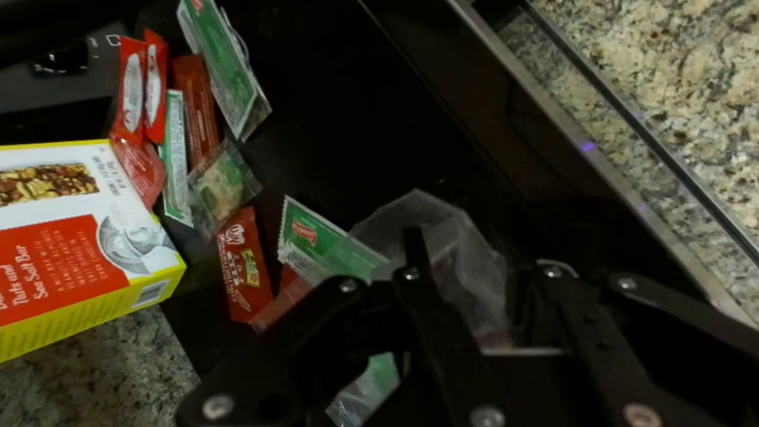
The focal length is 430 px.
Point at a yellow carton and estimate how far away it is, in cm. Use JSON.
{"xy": [65, 230], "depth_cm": 30.1}
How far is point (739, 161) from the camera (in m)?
0.366
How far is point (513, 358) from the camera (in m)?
0.095
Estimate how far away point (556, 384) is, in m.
0.087
